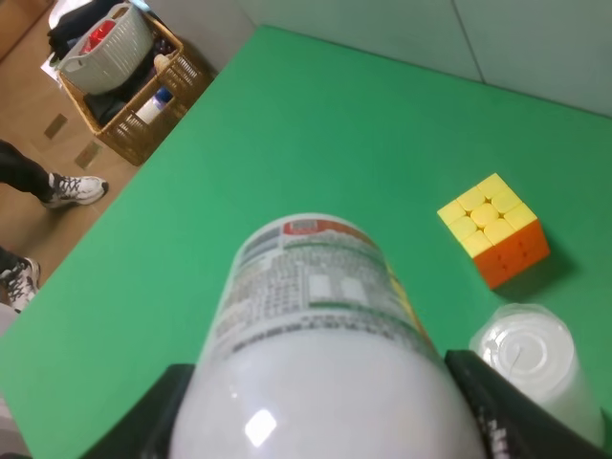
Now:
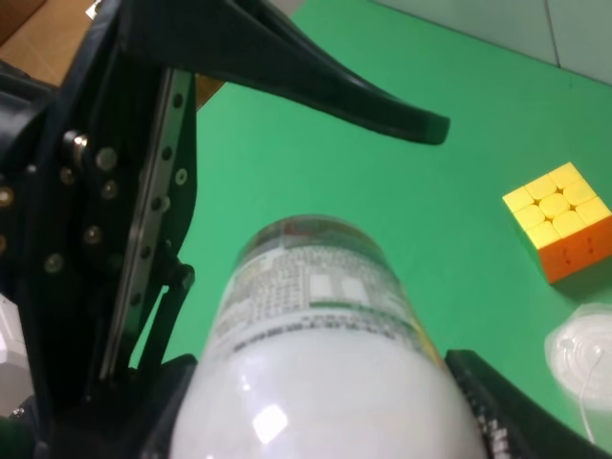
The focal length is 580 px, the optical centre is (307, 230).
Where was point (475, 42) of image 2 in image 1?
[406, 67]
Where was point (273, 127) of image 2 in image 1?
[223, 164]
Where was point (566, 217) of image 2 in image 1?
[496, 225]
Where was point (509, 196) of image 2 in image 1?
[442, 210]
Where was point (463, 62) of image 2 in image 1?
[396, 87]
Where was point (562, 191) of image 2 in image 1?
[490, 201]
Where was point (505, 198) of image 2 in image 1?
[439, 212]
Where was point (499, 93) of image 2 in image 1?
[431, 113]
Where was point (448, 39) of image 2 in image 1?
[380, 66]
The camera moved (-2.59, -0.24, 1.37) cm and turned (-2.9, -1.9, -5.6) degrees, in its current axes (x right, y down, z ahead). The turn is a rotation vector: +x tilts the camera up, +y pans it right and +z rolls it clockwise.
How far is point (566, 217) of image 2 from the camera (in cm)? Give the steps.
Match in image 1: (496, 225)
Lens distortion: small
With the camera's turn undone = (496, 225) rotated by (2.9, 1.9, 5.6) degrees = (519, 215)
Shift in x = 519 - 566 = -47 px
Pixels from centre = 519 - 307 = 212 px
Depth = (focal length * move right - pixels from centre * move ahead) / shift = (580 * (-2.59) - 212 * 1.37) / (-47) = (-1502.2 - 290.44) / (-47) = -1792.64 / (-47) = 38.1 cm
